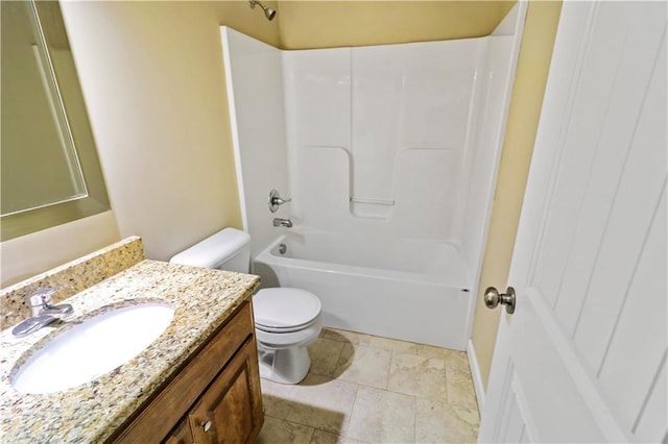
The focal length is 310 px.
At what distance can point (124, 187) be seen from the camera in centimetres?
120

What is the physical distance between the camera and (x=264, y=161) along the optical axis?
222 centimetres

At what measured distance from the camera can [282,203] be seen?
8.16 ft

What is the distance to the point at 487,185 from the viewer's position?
175cm

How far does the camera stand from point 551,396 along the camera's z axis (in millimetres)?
572

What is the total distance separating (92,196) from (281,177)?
154 centimetres

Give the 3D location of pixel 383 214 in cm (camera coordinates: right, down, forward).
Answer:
(43, -7, 263)

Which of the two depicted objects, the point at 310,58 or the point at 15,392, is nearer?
the point at 15,392

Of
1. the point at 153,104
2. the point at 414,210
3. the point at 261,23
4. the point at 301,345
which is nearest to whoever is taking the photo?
the point at 153,104

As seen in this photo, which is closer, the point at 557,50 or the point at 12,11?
the point at 557,50

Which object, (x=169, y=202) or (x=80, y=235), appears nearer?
(x=80, y=235)

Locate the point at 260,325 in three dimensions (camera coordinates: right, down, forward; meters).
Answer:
(-0.37, 0.53, 1.54)

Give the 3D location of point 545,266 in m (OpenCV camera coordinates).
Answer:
(0.45, 0.09, 0.65)

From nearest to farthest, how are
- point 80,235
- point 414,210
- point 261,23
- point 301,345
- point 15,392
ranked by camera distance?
point 15,392 → point 80,235 → point 301,345 → point 261,23 → point 414,210

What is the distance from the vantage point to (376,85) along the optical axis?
2.32 m

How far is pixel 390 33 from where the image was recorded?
7.20ft

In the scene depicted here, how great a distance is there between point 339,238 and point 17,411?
225 cm

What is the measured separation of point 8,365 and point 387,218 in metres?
2.29

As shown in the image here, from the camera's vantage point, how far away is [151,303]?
99 cm

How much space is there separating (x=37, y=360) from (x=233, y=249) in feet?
2.88

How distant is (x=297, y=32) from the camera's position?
2324mm

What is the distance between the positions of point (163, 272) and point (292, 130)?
175cm

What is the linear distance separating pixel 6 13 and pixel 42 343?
2.96 feet
